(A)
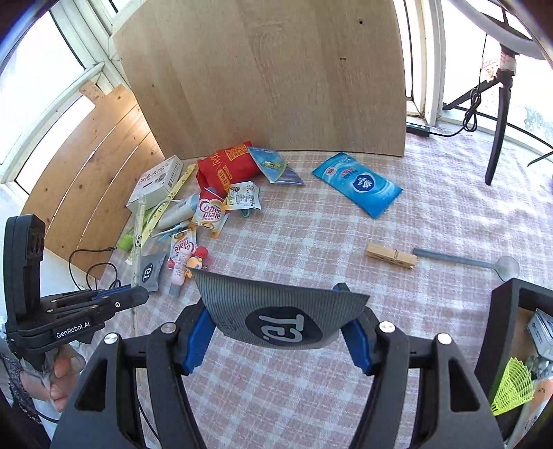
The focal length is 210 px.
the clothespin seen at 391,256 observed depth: 203 millimeters
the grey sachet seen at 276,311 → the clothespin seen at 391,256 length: 171 millimeters
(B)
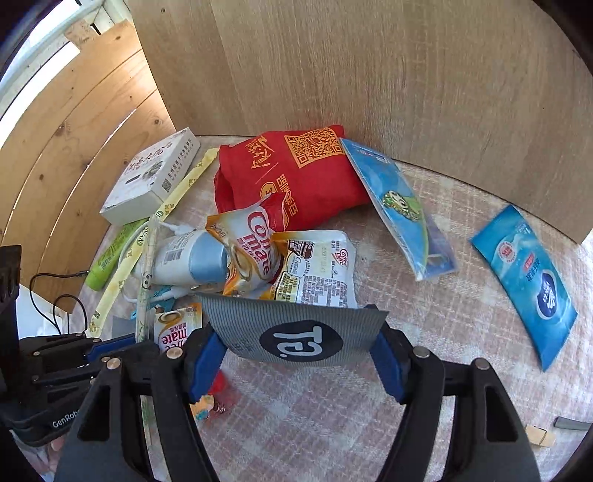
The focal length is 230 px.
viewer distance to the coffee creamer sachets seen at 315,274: 124 millimeters
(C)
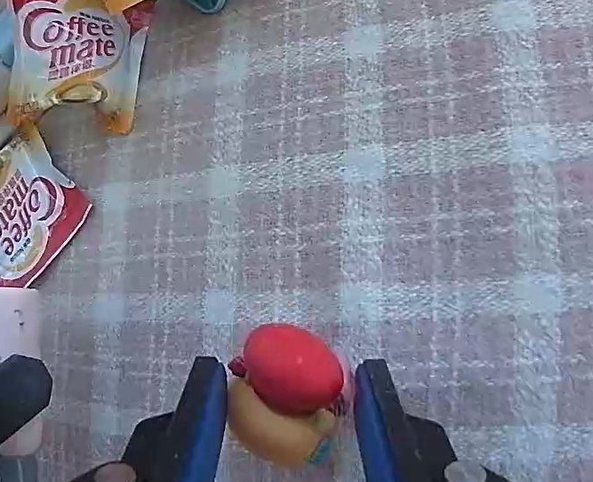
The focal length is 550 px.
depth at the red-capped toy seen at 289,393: 116 millimeters
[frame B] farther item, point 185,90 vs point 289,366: Point 185,90
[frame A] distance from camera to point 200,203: 289 millimeters
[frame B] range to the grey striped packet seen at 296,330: 85 millimeters
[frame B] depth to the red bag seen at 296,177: 139 millimeters
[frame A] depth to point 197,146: 417 millimeters
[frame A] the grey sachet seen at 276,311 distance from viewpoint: 83 millimeters
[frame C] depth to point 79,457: 180 millimeters
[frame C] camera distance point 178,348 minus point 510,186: 33 millimeters
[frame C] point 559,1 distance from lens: 135 millimeters
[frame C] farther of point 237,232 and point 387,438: Point 237,232
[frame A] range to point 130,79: 310 millimeters
